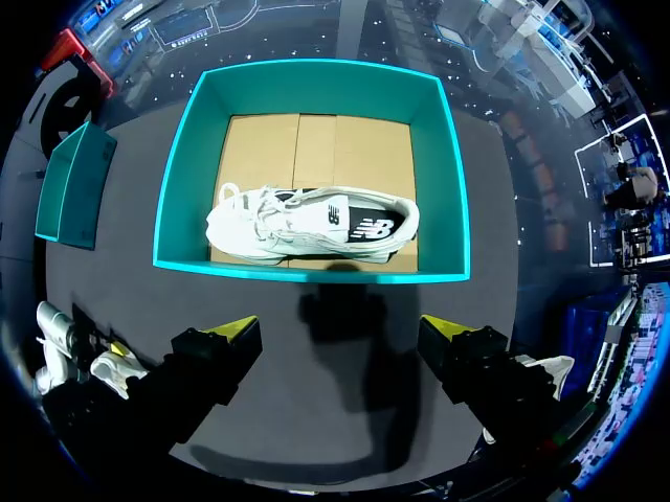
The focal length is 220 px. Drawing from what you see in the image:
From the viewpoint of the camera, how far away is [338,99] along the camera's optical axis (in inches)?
12.77

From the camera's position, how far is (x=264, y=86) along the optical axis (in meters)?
0.280

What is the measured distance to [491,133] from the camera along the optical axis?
0.413 meters

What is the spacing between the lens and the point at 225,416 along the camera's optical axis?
29.8cm

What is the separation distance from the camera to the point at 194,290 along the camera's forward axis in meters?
0.325

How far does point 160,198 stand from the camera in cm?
20.2

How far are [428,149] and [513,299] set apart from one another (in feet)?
1.235

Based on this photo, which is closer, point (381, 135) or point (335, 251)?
point (335, 251)

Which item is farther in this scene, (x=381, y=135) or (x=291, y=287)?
(x=381, y=135)

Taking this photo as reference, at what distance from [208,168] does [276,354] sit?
12.98 inches

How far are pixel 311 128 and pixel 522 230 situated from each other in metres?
0.518

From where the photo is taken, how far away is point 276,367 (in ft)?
1.058

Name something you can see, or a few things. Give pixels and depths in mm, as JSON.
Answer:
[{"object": "white shoe", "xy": [309, 225], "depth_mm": 247}]

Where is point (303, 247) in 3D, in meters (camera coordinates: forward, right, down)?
(0.253, -0.042, 0.007)

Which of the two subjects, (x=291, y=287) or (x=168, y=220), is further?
(x=291, y=287)

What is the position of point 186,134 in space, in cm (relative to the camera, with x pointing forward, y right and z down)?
(22.7, -21.1, -14.9)

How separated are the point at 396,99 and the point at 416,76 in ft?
0.214

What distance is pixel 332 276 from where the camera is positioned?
0.683ft
